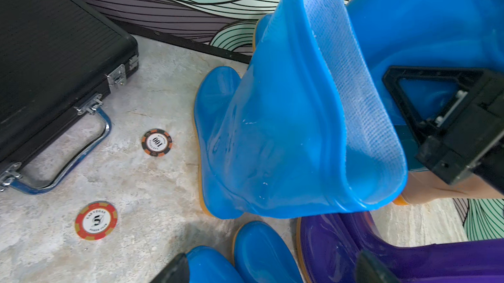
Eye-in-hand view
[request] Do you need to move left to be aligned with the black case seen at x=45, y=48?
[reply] yes
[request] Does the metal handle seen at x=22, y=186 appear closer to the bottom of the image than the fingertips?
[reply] no
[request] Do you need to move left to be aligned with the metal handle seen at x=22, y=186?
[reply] yes
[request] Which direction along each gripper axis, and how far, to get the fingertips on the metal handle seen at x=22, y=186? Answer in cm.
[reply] left: 26.0 cm, down: 5.7 cm and forward: 11.6 cm
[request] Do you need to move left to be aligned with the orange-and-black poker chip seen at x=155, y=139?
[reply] yes
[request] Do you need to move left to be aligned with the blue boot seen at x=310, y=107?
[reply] no
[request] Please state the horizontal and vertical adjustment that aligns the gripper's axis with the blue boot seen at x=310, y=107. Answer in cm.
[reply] right: 2.1 cm and up: 4.5 cm
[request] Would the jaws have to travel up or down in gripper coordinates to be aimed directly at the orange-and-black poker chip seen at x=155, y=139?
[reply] down
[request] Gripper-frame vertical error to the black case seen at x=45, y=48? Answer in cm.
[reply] up: 5.9 cm
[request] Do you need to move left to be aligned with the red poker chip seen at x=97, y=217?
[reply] yes
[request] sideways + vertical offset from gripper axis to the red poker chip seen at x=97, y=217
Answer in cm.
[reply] left: 21.0 cm and down: 11.1 cm
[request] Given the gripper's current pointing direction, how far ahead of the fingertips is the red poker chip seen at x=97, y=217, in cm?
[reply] 12.8 cm
